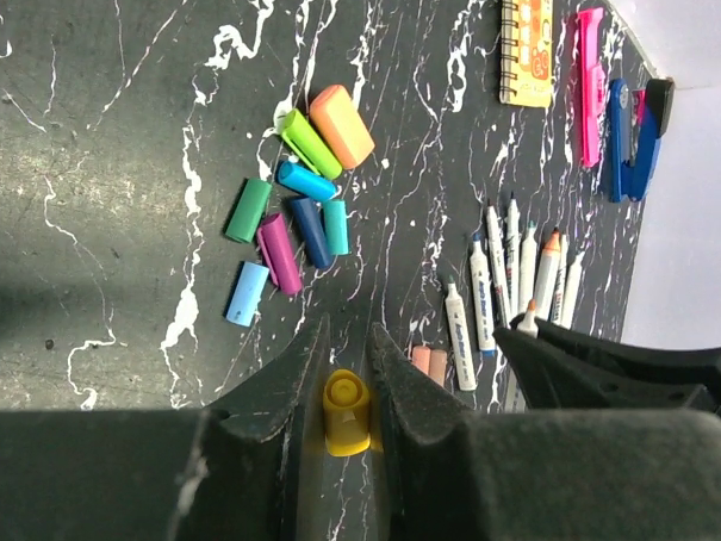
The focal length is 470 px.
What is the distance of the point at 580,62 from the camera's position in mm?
485

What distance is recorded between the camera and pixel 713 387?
240 mm

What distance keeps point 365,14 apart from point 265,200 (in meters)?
0.130

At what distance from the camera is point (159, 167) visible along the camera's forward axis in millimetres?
194

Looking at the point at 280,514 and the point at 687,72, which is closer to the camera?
the point at 280,514

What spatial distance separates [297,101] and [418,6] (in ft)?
0.399

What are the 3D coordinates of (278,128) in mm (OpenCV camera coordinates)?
(-41, -71, 234)

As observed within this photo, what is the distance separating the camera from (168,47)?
190 mm

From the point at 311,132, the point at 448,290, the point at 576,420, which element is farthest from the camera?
the point at 448,290

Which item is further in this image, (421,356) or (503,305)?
(503,305)

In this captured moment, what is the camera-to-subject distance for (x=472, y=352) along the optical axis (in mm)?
403

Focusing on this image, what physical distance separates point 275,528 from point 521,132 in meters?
0.413

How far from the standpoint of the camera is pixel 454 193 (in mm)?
352

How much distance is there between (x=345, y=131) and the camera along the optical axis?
9.54 inches

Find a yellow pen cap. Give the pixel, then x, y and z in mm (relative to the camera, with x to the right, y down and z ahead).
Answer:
(346, 411), at (-3, 34, 114)

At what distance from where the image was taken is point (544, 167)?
0.455 m

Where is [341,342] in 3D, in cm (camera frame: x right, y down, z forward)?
(-1.2, 4.4, 28.7)

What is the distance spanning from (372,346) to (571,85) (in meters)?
0.467
